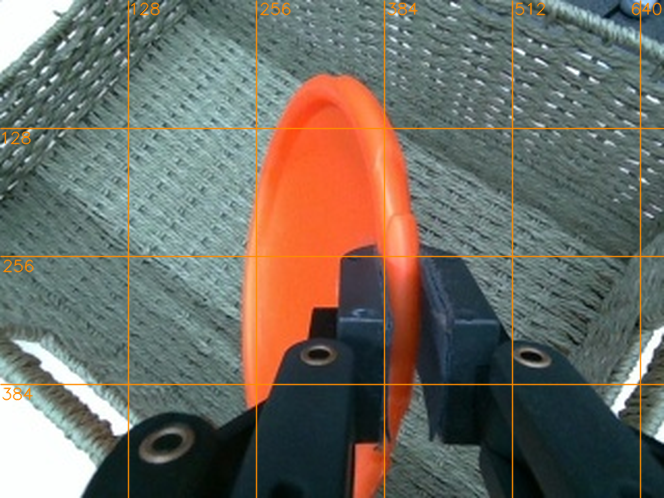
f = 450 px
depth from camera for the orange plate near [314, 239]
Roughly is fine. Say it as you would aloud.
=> one hundred ninety-nine millimetres
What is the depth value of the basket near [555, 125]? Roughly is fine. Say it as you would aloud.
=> two hundred forty-eight millimetres
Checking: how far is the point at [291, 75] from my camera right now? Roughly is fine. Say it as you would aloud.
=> three hundred thirty-six millimetres
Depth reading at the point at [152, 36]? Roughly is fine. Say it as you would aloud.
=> three hundred fifty millimetres
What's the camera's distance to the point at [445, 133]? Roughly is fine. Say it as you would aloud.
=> three hundred six millimetres
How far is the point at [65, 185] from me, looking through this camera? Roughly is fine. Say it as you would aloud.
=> three hundred thirty-three millimetres
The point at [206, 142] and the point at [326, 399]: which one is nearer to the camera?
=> the point at [326, 399]
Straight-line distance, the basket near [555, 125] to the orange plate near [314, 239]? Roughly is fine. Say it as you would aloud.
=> one hundred fifty-seven millimetres
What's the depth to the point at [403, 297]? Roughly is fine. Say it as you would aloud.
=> eighty-nine millimetres
